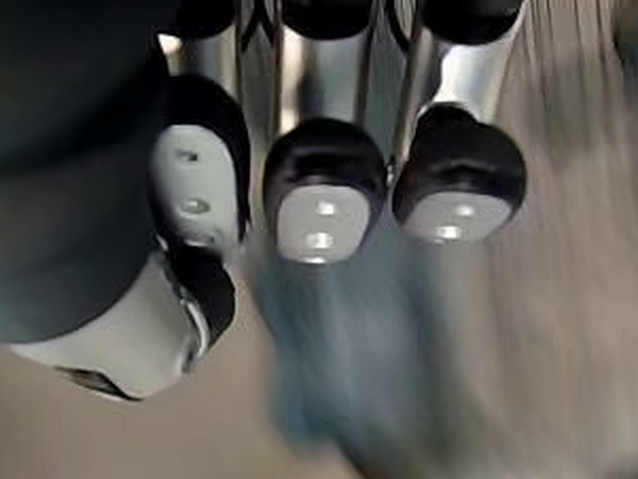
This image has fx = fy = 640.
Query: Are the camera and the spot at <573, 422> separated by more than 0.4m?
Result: yes
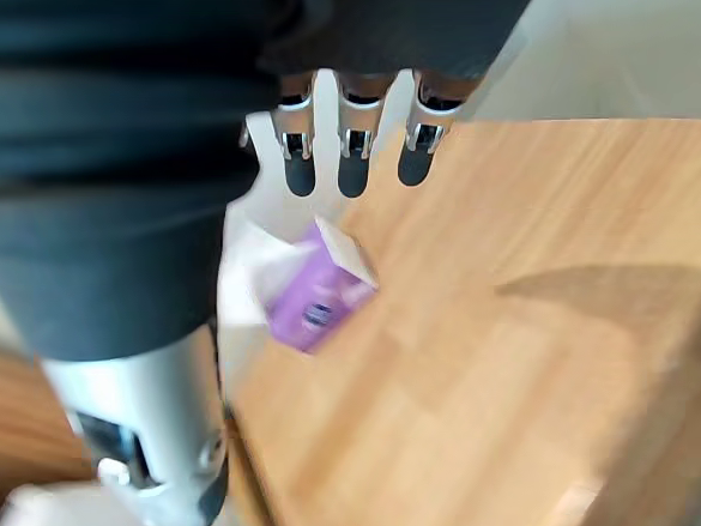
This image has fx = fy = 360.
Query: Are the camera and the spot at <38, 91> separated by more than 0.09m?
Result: no
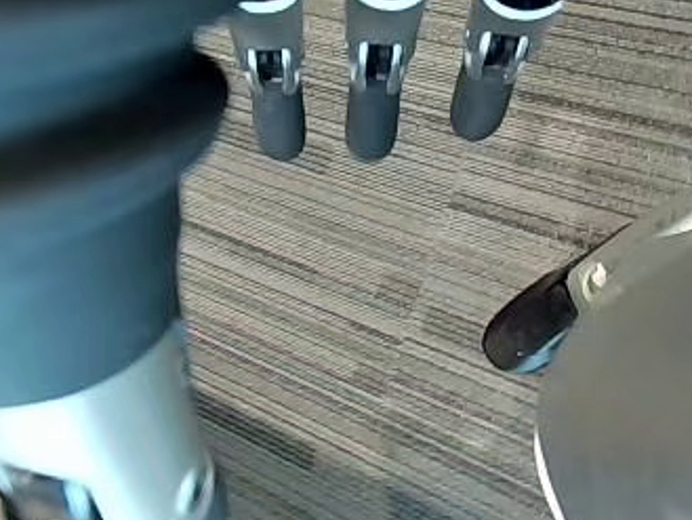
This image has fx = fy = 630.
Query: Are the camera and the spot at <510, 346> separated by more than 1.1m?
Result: no
